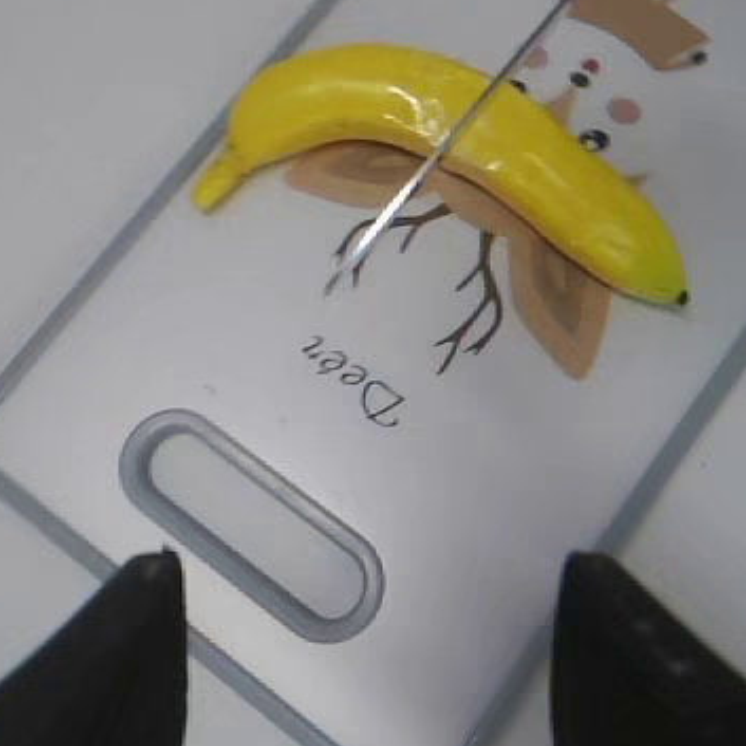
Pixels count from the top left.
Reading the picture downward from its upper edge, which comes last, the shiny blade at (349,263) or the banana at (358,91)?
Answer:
the shiny blade
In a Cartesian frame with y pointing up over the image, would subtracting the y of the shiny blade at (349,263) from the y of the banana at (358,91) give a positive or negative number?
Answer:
positive
